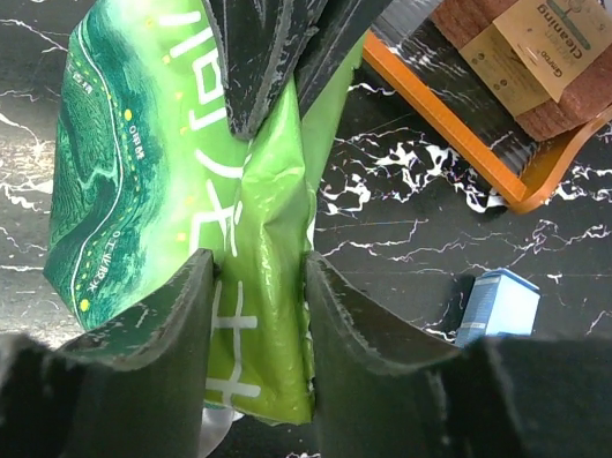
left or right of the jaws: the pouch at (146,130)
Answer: I'm going with left.
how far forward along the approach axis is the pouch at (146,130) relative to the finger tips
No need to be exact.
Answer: About 5 cm, forward only.
